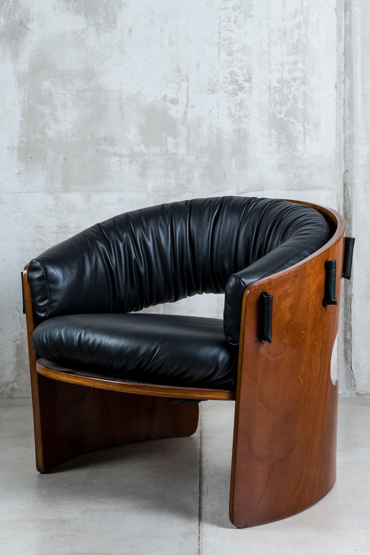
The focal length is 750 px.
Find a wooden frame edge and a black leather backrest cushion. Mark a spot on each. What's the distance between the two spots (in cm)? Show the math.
Wooden frame edge: at (32, 371), depth ≈ 187.7 cm
Black leather backrest cushion: at (174, 256), depth ≈ 214.1 cm
Difference across the image ≈ 45.9 cm
Depth difference = 214.1 - 187.7 = 26.4 cm
Straight-line distance = √(difference across the image² + depth difference²) = √(45.9² + 26.4²) = 53.0 cm
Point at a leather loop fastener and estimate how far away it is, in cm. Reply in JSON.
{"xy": [266, 317], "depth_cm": 154.9}
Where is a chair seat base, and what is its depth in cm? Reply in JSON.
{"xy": [126, 383], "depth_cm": 163.4}
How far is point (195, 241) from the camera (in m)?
2.125
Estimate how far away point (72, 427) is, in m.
1.977
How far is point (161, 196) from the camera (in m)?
2.656
